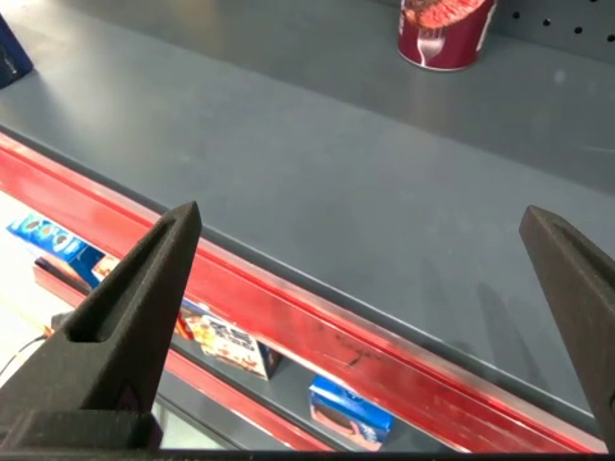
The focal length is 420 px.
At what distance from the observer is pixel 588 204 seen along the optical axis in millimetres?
271

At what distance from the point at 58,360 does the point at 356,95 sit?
0.313 meters

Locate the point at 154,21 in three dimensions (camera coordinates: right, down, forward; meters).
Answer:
(-0.149, -0.205, 0.417)

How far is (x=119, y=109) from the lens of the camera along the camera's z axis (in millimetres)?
335

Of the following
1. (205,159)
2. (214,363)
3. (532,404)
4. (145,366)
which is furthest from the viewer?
(214,363)

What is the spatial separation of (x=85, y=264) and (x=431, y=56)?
0.567 meters

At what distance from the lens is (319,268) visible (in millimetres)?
243

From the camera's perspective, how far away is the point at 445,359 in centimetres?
21.7

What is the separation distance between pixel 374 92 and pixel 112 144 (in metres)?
0.207

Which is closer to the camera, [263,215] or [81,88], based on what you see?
[263,215]

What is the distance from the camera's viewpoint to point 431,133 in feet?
1.036

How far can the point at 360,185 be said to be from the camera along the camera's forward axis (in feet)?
0.933

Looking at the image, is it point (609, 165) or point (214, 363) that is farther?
point (214, 363)

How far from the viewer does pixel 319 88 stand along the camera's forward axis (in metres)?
0.349

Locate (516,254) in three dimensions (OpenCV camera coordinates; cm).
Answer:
(12.8, 1.4, 24.9)

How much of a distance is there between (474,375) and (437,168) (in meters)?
0.147

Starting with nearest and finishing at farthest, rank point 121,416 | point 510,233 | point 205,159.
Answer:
point 121,416, point 510,233, point 205,159

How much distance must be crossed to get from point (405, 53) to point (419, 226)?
187mm

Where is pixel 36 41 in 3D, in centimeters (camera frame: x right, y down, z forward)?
(-24.5, -17.2, 39.4)

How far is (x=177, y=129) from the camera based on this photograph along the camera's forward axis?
320 millimetres

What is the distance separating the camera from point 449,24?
328mm

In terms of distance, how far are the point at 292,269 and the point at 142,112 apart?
189 mm
